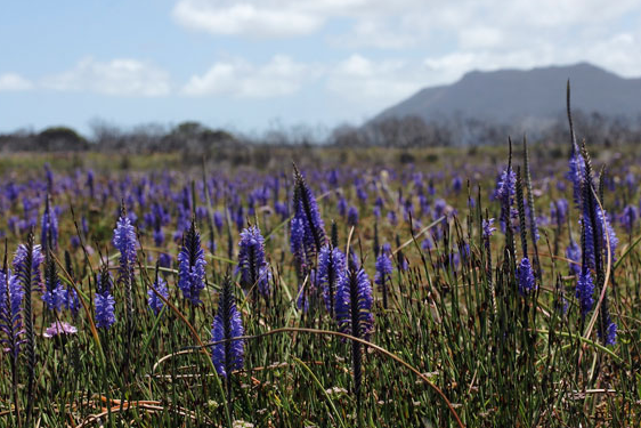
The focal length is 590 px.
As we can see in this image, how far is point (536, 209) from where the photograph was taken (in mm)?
11071

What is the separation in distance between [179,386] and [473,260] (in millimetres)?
1413

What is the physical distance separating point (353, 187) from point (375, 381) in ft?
41.6

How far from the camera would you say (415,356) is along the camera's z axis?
8.45 ft

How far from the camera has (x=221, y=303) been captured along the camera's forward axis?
6.14ft

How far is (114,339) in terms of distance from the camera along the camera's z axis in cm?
290

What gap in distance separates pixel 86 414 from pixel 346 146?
4690 cm

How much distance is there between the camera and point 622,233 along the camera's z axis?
28.6 feet

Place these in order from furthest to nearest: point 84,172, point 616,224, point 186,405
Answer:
point 84,172 > point 616,224 > point 186,405

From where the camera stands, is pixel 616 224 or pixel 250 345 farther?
pixel 616 224

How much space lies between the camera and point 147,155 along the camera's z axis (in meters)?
33.4

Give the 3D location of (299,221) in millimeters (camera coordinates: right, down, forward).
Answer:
(-115, 43, 3230)

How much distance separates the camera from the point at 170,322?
8.58ft

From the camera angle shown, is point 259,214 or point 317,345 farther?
point 259,214

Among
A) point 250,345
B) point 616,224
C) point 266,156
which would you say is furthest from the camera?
point 266,156

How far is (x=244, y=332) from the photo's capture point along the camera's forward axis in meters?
3.15

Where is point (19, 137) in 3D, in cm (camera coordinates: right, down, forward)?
(-2770, -705, 5452)

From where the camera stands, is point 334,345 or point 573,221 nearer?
point 334,345

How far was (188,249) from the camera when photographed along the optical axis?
2.47 m

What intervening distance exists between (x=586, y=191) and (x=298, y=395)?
1.54 metres

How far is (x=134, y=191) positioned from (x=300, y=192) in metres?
10.1

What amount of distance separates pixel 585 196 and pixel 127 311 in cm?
195

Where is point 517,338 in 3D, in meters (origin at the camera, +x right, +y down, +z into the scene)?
(0.93, 0.59, 2.82)
